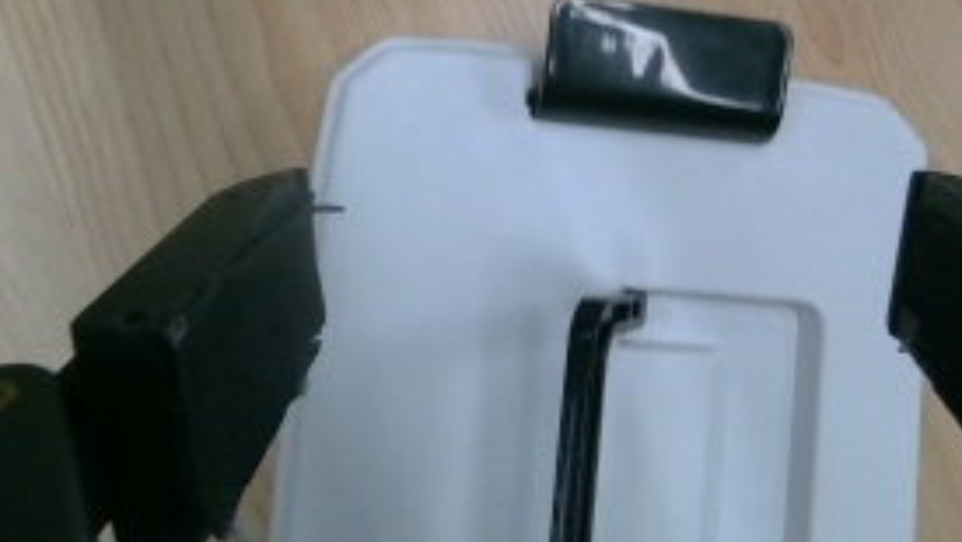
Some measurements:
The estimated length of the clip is 6.4 centimetres.
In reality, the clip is 3.1 centimetres wide.
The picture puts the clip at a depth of 19.9 centimetres.
